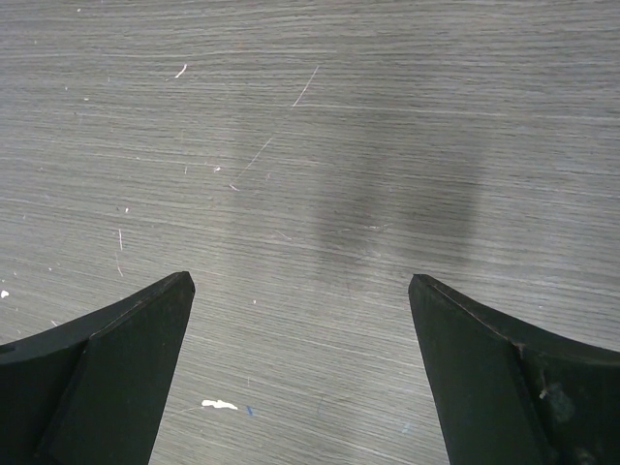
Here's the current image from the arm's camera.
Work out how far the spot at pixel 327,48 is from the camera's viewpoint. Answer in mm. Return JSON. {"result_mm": 231}
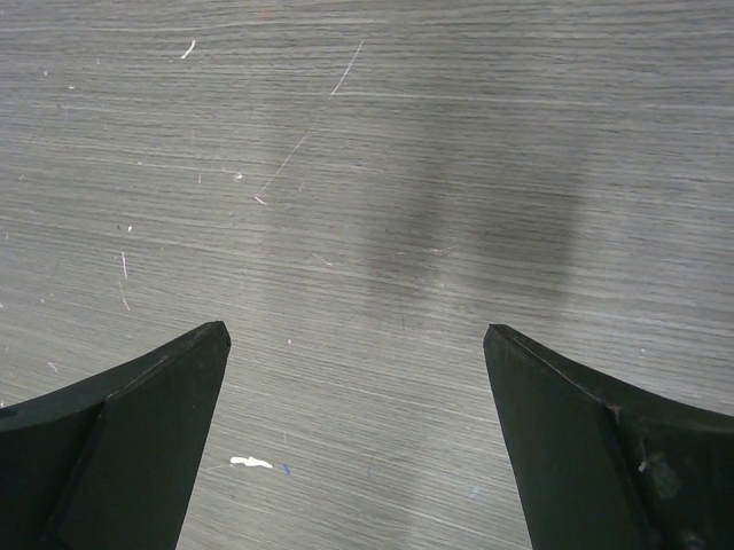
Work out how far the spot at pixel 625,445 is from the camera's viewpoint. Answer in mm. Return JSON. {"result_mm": 71}
